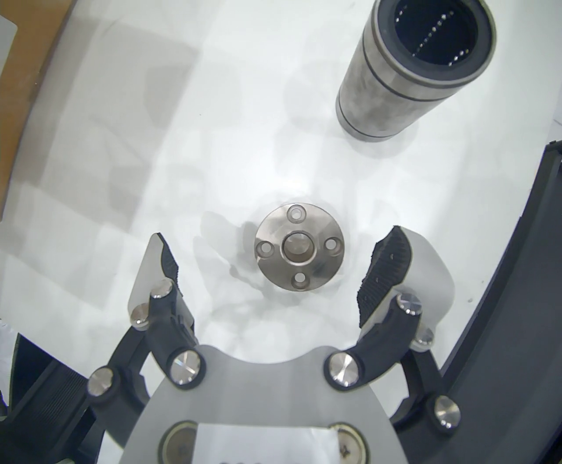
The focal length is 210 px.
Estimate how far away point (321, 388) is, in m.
0.054
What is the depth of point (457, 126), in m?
0.138
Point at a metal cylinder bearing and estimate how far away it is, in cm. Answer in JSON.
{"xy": [412, 66], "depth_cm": 7.3}
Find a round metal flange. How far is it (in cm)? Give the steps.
Position in the image: (300, 251)
Endpoints: (254, 247), (344, 247)
Span in the image = 344 − 254 = 90 px
Physical span ≈ 5.6 cm
Distance from the camera = focal length × physical span ÷ span in the image = 210 × 5.6 ÷ 90 = 13.1 cm
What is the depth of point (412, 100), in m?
0.086
